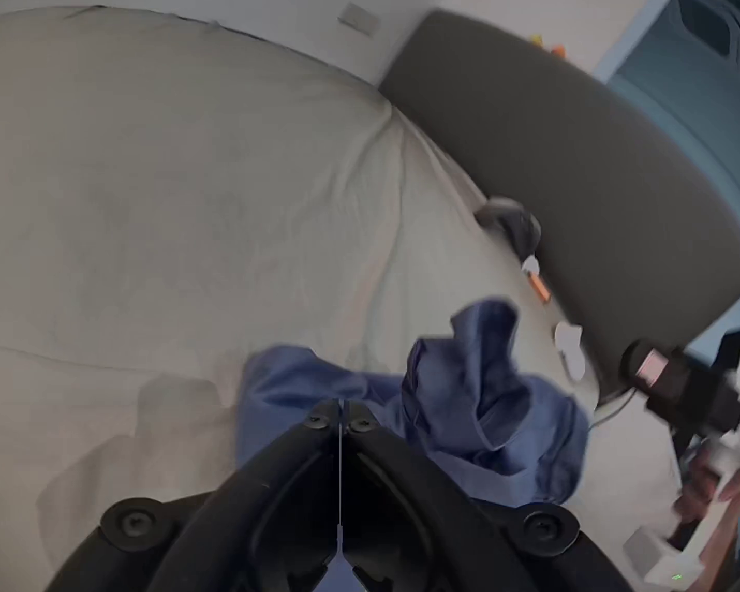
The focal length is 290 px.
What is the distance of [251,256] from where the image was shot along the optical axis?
8.96 inches

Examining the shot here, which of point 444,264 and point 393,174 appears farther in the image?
point 393,174

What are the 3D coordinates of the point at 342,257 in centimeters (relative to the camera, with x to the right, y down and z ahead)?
(-2.7, -3.8, 29.0)

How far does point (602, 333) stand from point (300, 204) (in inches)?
26.69

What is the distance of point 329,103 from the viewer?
550mm

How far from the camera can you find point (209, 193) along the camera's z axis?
236mm

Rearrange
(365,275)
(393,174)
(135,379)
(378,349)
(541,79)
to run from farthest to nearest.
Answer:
(541,79), (393,174), (365,275), (378,349), (135,379)

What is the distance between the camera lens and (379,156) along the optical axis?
1.638 feet

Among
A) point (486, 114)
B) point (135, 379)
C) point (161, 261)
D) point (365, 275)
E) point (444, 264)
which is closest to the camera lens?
point (135, 379)

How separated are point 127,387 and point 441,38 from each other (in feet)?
4.51

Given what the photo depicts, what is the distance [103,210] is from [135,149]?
0.10 meters

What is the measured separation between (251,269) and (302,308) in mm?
52

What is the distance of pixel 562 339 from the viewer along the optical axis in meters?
0.50

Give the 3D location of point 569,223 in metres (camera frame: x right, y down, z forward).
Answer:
(0.484, -0.163, 0.595)

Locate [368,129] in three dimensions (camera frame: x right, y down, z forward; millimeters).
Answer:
(2, -358, 566)

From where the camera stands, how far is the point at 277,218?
0.27 m

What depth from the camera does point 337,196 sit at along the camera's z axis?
347 mm

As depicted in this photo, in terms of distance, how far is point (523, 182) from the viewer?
0.68 m

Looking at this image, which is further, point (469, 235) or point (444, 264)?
point (469, 235)

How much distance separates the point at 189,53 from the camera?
38.7cm

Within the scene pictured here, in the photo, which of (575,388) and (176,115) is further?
(575,388)

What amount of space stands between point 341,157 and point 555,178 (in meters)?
0.55

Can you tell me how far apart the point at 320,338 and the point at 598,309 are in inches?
25.47
